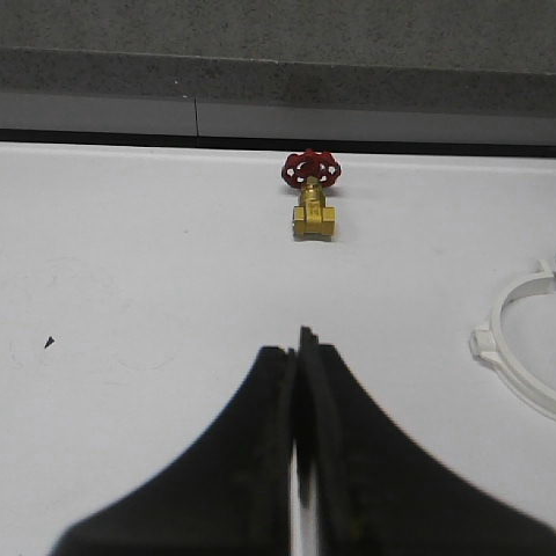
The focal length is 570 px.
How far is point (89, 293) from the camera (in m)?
0.425
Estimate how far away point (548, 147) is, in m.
0.579
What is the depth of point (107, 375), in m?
0.379
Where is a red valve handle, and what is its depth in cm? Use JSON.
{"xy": [306, 165], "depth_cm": 49.0}
